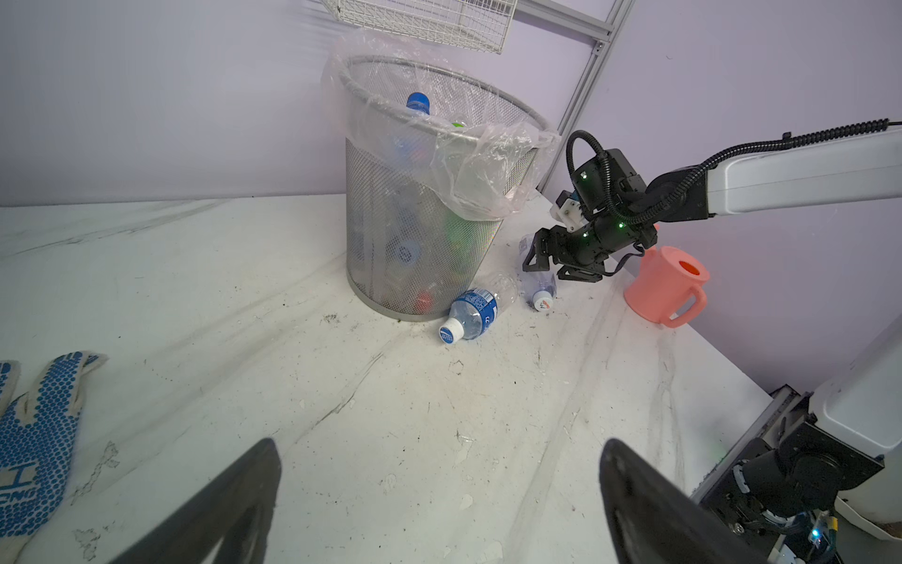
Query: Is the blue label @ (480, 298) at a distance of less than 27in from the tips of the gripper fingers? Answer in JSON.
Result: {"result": true}
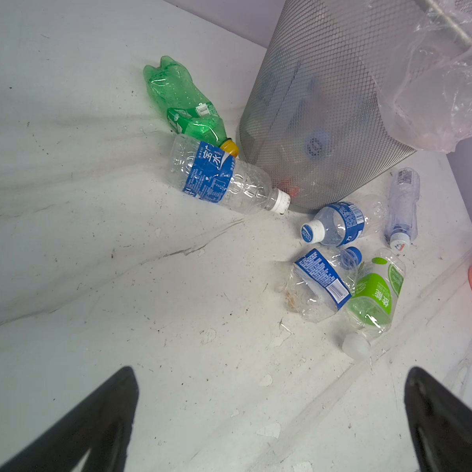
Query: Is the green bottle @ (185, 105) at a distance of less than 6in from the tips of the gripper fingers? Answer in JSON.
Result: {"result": false}
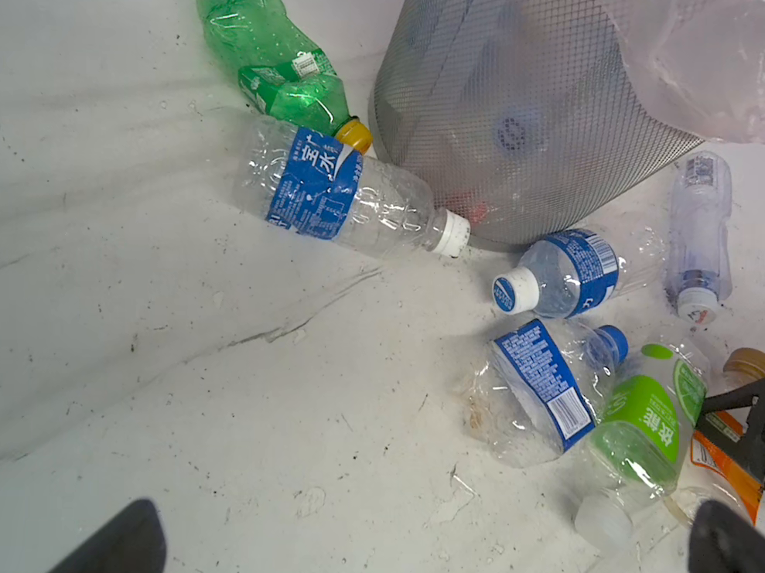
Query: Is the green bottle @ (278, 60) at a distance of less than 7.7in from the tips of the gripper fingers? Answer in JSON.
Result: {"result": false}
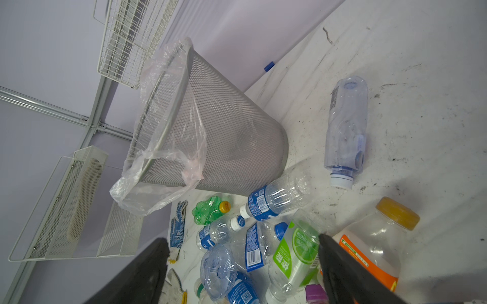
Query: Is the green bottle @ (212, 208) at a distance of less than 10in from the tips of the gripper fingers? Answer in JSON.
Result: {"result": false}
